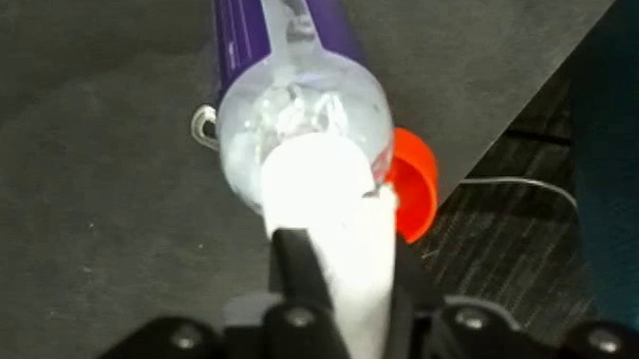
* **Euclidean the small round red scoop near column 415, row 181–the spot at pixel column 475, row 48 (m):** 0.069
* **sensor-to-spot at pixel column 30, row 229 distance (m):** 0.401
* **the spot at pixel column 284, row 108/the small round red scoop near column 415, row 181 closer to camera:** spot at pixel column 284, row 108
* **the spot at pixel column 162, row 32/the spot at pixel column 172, row 226 farther from lens:** spot at pixel column 172, row 226
* **camera distance the spot at pixel column 632, row 226 minus the spot at pixel column 604, row 6 (m):** 0.265
